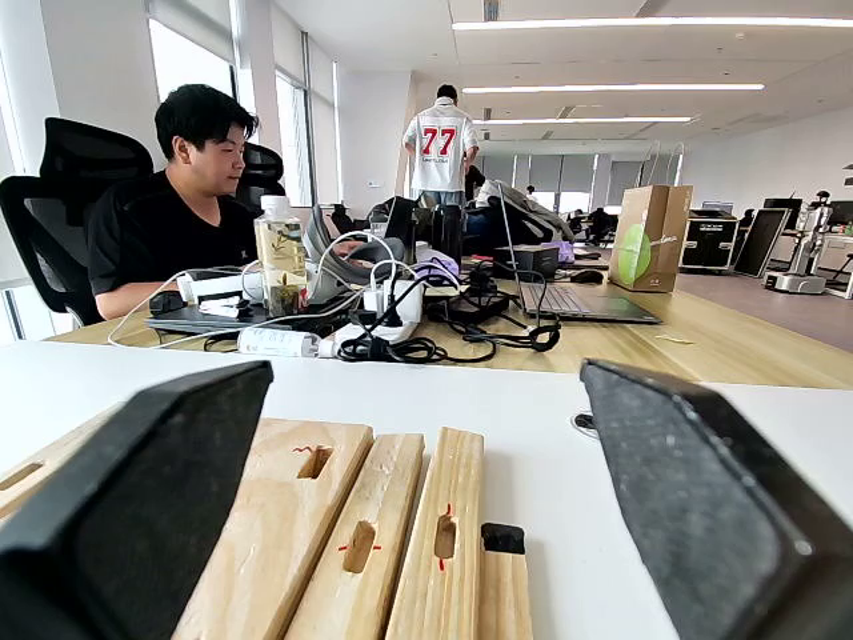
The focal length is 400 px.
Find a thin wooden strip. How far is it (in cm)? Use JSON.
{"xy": [348, 596], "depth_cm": 17.8}
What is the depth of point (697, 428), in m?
0.062
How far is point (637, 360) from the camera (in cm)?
56.0
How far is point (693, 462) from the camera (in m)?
0.063
